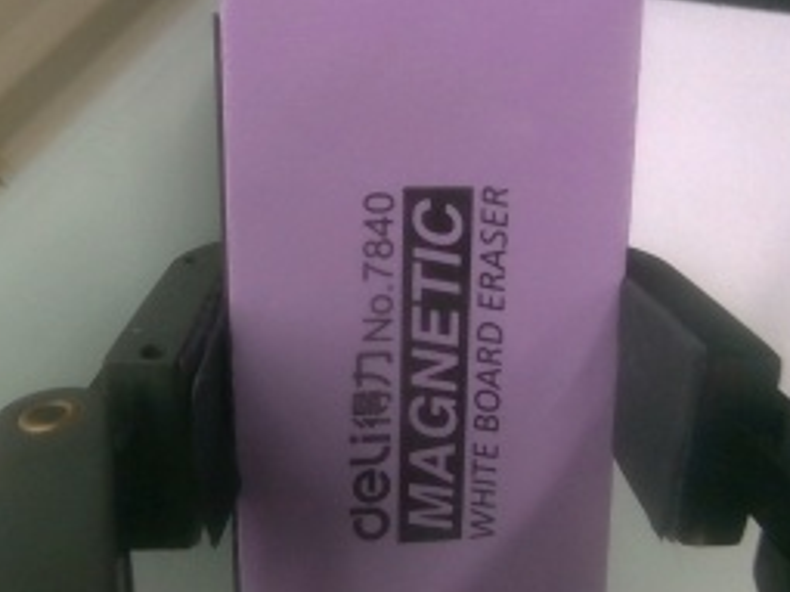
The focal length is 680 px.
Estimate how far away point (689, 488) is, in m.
0.073
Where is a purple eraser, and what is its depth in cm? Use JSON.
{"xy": [432, 26], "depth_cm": 7.9}
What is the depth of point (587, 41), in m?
0.080
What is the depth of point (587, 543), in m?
0.088
